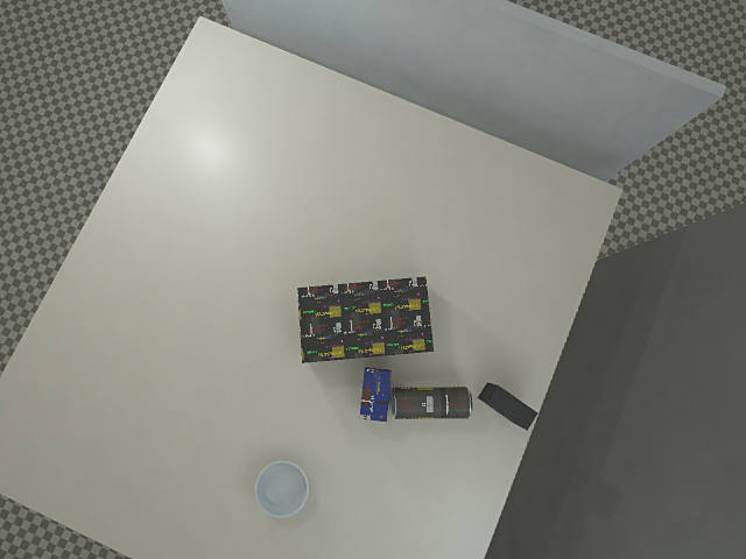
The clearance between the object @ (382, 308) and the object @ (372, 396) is 0.7 in.
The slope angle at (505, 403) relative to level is 1°.
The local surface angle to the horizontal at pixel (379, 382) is 0°.
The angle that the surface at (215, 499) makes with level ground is 0°.
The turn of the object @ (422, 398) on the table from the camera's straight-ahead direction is 90°.
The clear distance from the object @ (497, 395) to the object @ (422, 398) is 0.8 in.
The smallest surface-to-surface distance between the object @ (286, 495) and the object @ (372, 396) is 5.1 in.
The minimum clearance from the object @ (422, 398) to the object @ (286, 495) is 6.9 in.
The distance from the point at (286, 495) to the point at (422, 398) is 11.4 in.
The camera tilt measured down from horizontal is 81°.
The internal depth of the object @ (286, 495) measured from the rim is 0.9 in.
